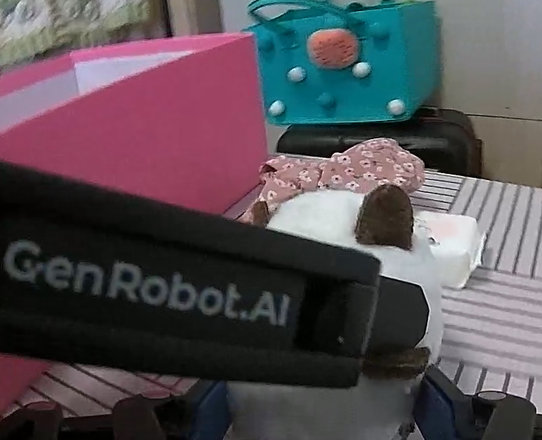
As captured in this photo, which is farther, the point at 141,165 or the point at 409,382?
the point at 141,165

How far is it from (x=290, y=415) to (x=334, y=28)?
0.788 meters

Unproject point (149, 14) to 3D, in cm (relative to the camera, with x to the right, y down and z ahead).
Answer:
(-31.5, -52.6, 123.7)

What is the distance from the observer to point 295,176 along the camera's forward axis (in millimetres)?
264

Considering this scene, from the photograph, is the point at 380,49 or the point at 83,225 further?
the point at 380,49

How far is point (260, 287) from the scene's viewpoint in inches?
2.46

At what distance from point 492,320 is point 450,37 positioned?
0.850 meters

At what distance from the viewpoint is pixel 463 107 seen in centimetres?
97.9

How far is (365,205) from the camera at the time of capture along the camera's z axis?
0.451ft

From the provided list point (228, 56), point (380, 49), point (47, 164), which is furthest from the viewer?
point (380, 49)

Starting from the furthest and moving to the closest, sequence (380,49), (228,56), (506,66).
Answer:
1. (506,66)
2. (380,49)
3. (228,56)

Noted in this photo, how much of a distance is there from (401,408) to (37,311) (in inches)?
4.04

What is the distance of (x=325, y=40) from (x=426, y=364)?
30.33 inches

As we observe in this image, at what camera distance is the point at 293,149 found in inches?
36.79

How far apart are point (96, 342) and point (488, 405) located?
0.254 feet

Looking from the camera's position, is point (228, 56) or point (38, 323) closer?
point (38, 323)

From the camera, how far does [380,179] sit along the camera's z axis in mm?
259

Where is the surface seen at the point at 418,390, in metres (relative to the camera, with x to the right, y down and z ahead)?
(0.037, 0.043, 0.123)

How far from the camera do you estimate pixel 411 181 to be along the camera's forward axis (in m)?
0.265

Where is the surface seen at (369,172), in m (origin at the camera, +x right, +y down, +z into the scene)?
(0.050, -0.024, 0.263)

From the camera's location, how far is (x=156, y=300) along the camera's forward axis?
5.5 centimetres

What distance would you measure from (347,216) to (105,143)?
15.0cm

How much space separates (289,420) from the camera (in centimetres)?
12.5
